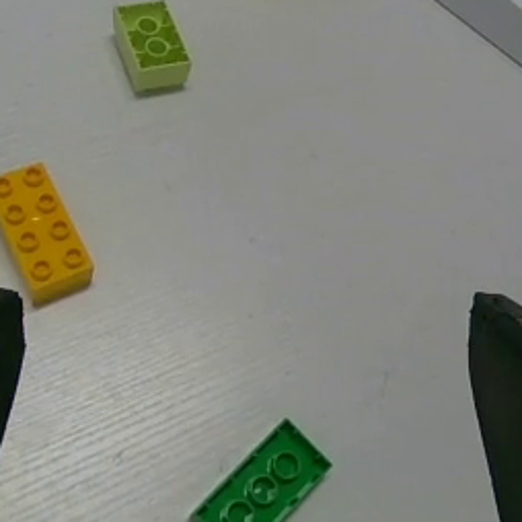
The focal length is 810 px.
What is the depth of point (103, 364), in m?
0.387
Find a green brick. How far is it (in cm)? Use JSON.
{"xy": [259, 494], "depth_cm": 37.1}
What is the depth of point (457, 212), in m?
0.485
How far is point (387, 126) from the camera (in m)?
0.502
